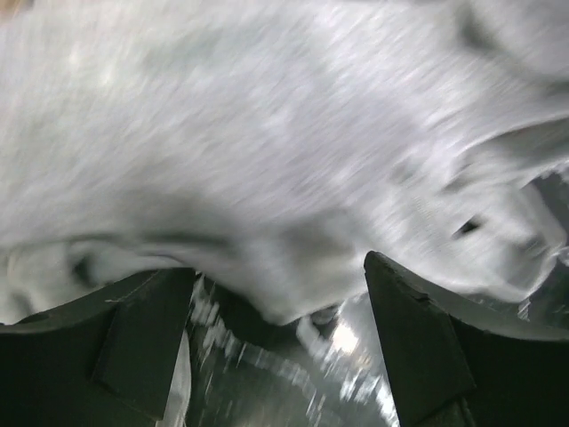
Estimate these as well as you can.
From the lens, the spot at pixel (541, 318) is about 0.20 m away.
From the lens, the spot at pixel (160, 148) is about 0.14 m away.
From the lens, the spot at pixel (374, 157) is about 0.16 m away.
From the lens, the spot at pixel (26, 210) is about 0.13 m away.
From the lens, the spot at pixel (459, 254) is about 0.18 m away.
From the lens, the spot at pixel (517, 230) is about 0.19 m away.
